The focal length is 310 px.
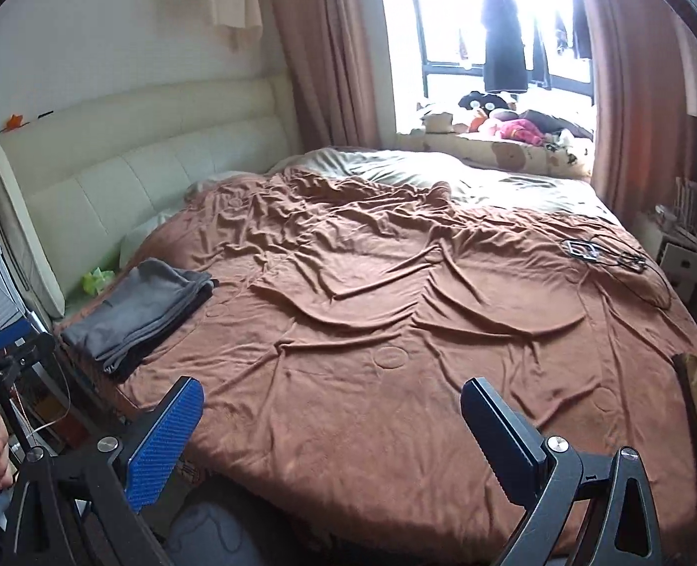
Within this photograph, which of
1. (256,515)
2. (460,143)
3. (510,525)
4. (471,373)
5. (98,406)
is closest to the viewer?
(510,525)

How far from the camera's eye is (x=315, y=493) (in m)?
0.303

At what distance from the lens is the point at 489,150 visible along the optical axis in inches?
57.33

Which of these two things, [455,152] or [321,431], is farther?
[455,152]

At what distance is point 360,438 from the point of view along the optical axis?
375mm

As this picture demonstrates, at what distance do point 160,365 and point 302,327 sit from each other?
29.1cm

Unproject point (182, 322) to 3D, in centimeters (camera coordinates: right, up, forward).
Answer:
(-36.1, -8.5, 62.0)

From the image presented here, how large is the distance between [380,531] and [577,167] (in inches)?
66.33

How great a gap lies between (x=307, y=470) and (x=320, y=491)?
34mm

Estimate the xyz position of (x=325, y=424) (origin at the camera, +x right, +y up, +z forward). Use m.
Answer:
(-0.030, -0.194, 0.401)

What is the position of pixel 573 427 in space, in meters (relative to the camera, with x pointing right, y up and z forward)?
(0.332, -0.205, 0.336)

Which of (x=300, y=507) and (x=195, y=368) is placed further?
(x=195, y=368)

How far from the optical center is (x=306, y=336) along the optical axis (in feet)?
1.849

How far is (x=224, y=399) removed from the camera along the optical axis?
449 millimetres

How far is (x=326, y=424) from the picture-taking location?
0.401 metres

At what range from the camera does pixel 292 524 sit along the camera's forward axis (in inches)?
13.96

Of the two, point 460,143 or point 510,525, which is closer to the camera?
point 510,525

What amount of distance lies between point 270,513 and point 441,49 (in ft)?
7.389

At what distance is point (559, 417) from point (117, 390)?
29.25 inches

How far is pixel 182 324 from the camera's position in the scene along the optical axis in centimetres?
61.5

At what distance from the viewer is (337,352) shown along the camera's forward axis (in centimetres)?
51.9

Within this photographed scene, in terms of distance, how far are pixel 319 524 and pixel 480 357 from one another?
1.142 ft

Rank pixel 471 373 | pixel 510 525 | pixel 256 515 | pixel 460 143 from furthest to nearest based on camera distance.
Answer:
pixel 460 143, pixel 471 373, pixel 256 515, pixel 510 525
